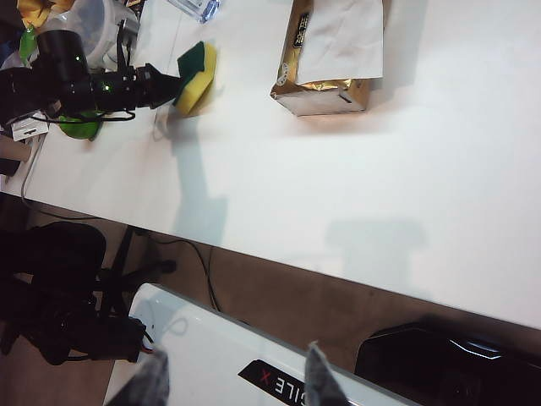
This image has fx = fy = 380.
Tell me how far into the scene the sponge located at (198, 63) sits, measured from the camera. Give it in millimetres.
It's roughly 607 millimetres from the lens.
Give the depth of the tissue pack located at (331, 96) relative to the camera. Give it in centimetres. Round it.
39 centimetres, roughly.
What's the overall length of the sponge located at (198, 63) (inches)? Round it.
It comes to about 4 inches.
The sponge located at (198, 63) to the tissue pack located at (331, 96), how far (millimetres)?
Straight line: 301 millimetres.
